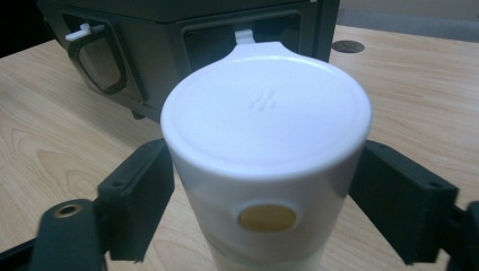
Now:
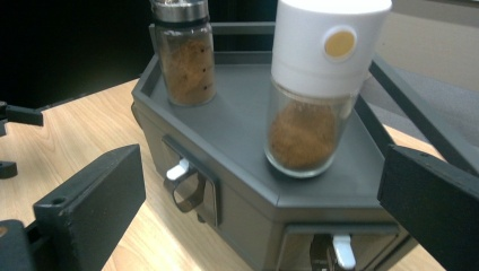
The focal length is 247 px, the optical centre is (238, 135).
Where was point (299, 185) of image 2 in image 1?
hidden
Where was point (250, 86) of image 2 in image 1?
out of view
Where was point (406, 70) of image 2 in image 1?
[358, 10]
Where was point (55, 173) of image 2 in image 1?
out of view
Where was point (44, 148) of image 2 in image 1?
out of view
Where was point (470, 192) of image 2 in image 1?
on the gripper
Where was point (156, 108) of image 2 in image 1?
out of view
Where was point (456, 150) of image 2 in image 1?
out of view
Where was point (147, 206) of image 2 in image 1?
[80, 118]
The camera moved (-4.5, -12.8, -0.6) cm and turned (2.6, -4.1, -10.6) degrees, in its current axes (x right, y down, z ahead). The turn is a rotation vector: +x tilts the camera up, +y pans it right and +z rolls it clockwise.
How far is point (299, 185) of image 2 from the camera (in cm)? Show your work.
Same point in image 1: hidden, so can't triangulate
Depth: about 19.7 cm
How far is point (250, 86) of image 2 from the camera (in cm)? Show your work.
Same point in image 1: out of view, so can't triangulate
Depth: about 31.4 cm
